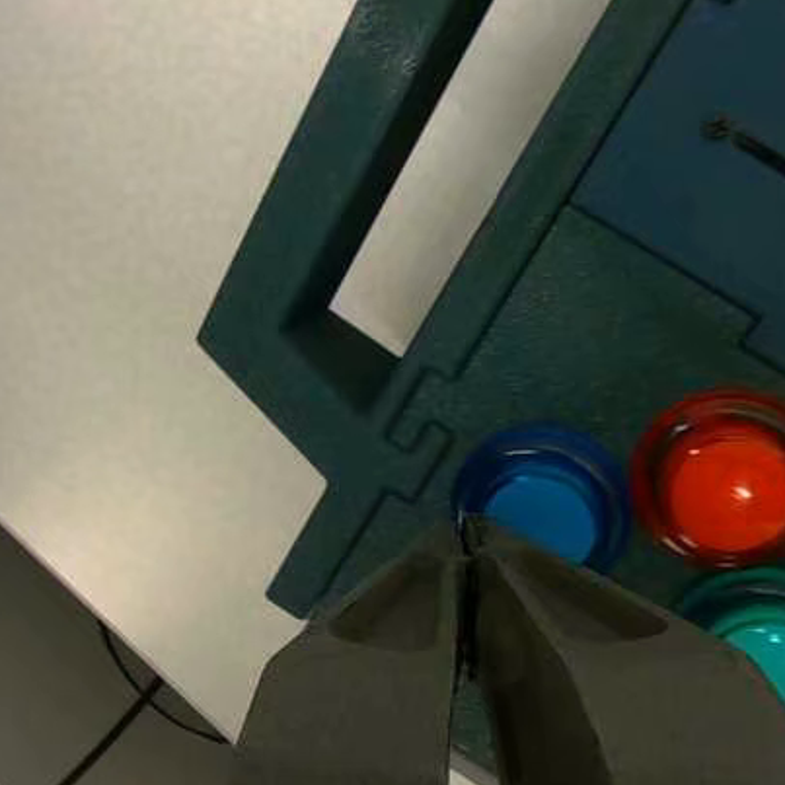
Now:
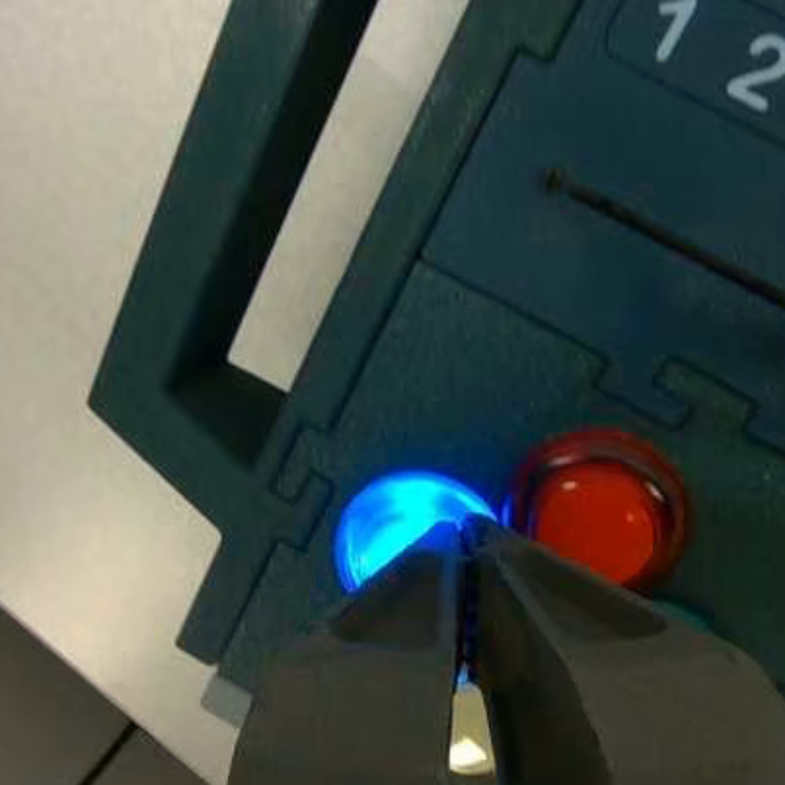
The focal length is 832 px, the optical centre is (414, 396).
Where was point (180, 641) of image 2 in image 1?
[270, 594]
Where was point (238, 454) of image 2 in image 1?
[352, 400]
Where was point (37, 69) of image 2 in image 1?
[126, 8]
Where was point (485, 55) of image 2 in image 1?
out of view
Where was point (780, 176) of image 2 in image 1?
out of view
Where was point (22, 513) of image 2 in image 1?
[72, 466]
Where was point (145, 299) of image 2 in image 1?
[269, 232]
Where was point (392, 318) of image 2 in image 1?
[533, 264]
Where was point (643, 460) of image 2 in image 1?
out of view
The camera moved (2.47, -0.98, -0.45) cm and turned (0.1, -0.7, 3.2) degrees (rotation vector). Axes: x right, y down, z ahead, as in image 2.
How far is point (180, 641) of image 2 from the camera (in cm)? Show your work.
Match in image 1: (270, 594)
Lens distortion: small
Corrected for the turn = (270, 594) rotated by (-0.1, 0.7, -3.2) degrees = (292, 603)
Disparity in x = 292 - 180 = 112 px
Pixels from centre = 292 - 414 = -122 px
Depth = (focal length × move right - pixels from centre × move ahead) / disparity = (832 × 2.47 - (-122) × (-0.45)) / 112 = (2055.04 - 54.9) / 112 = 2000.14 / 112 = 17.9 cm
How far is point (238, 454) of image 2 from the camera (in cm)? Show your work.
Match in image 1: (352, 400)
Lens distortion: small
Corrected for the turn = (352, 400) rotated by (-0.1, 0.7, -3.2) degrees = (363, 405)
Disparity in x = 363 - 238 = 125 px
Pixels from centre = 363 - 414 = -51 px
Depth = (focal length × move right - pixels from centre × move ahead) / disparity = (832 × 2.47 - (-51) × (-0.45)) / 125 = (2055.04 - 22.95) / 125 = 2032.09 / 125 = 16.3 cm
